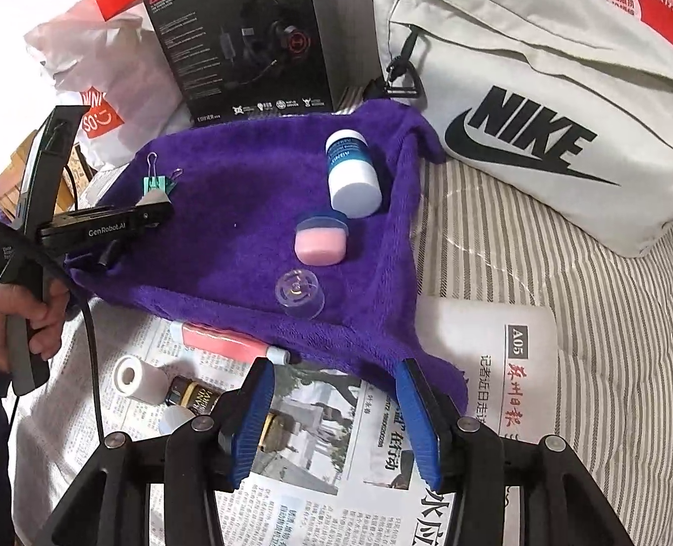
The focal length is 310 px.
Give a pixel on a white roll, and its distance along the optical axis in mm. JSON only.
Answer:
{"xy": [133, 377], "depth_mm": 156}

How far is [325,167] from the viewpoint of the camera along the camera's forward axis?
0.859 feet

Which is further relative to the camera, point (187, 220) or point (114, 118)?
point (114, 118)

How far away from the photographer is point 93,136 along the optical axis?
0.305 meters

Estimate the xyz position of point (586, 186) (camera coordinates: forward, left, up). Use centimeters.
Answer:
(15.9, -18.0, 6.6)

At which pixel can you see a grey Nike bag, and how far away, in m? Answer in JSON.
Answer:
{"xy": [552, 115], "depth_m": 0.146}

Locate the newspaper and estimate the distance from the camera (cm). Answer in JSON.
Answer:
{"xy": [354, 521], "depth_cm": 11.8}

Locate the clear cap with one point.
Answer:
(299, 293)

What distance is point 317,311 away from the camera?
7.12 inches

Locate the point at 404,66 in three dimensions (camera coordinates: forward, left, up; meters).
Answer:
(0.198, -0.054, 0.165)

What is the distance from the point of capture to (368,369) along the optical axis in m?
0.145

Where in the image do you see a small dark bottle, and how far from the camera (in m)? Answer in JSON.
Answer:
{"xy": [195, 394], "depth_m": 0.160}

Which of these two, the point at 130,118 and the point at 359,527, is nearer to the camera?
the point at 359,527

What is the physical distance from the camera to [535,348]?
0.144m

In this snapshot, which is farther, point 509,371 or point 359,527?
point 509,371

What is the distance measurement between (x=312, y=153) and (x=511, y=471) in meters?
0.284

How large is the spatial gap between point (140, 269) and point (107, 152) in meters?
0.280

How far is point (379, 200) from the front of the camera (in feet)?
0.684

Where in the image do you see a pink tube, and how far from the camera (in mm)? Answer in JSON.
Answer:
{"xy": [224, 340], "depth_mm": 171}

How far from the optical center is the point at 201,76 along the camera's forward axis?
0.307 metres

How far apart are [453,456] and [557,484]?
0.101ft

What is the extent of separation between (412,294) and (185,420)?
147 mm

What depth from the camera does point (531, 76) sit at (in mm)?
145
